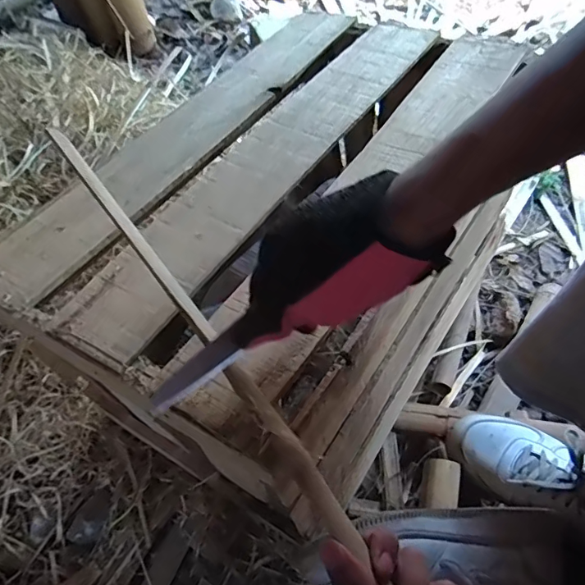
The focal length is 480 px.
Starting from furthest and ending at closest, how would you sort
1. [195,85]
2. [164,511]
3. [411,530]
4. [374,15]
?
[374,15]
[195,85]
[164,511]
[411,530]

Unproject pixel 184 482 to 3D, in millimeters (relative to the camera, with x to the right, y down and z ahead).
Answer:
(-147, 261, 664)

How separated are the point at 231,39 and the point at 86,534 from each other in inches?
49.78

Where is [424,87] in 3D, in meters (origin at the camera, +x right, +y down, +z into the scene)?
(0.158, -0.242, 0.578)

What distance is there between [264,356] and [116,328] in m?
0.131

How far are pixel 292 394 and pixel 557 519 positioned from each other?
38.5 cm

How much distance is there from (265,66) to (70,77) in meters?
0.632

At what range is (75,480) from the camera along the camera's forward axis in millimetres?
701

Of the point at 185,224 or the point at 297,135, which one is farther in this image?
the point at 297,135

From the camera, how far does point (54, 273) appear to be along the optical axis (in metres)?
0.464

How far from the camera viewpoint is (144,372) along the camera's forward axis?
1.268 ft

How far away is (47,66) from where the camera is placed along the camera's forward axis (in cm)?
109.4

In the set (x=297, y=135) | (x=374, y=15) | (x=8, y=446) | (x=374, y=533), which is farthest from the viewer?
(x=374, y=15)

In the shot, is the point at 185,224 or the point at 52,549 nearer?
the point at 185,224

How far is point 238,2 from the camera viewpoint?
1497 millimetres

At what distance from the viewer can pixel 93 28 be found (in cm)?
134.0

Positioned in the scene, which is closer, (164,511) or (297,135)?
(297,135)

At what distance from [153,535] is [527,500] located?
479 millimetres

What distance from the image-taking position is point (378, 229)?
0.900ft

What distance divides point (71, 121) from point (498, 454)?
94.8 centimetres

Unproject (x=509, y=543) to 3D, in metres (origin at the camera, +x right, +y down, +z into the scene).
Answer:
(0.223, 0.258, 0.466)

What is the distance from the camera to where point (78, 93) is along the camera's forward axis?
104.7cm

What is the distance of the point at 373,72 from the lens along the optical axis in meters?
0.606
